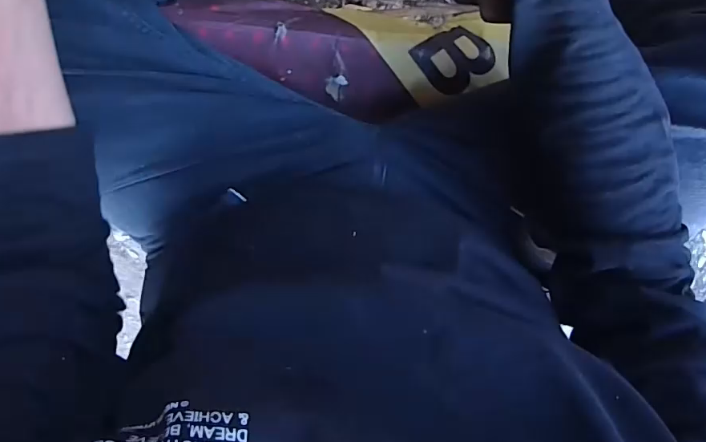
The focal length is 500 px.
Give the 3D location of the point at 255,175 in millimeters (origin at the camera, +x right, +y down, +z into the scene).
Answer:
(-75, -34, 377)

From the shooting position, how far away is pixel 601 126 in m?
0.275

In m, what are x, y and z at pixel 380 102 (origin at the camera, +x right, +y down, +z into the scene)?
(0.027, -0.118, 0.482)

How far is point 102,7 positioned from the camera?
32.4 centimetres

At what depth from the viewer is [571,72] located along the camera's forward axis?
0.273 m

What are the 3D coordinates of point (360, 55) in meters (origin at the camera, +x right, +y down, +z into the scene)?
(0.007, -0.159, 0.460)

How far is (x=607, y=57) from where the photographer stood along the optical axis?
26.2 cm

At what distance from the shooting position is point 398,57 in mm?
454

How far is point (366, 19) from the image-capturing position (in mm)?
459

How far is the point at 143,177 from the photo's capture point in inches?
14.68

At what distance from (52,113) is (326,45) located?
0.278m

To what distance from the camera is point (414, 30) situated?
464 millimetres

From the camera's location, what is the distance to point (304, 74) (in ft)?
1.546

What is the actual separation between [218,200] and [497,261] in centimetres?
21.3

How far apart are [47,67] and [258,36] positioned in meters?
0.256

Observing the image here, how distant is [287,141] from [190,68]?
0.099 meters
